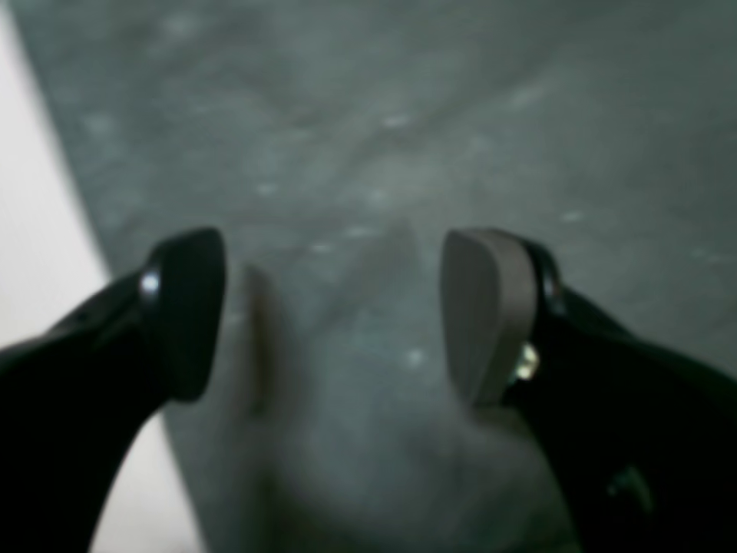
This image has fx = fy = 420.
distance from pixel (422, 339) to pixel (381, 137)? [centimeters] 6.5 cm
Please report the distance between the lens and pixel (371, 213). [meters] 0.136 m
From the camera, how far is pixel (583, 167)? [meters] 0.128 m
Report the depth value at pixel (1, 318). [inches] 5.7 in
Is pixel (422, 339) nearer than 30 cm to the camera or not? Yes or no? Yes
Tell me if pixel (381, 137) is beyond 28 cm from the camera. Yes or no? No
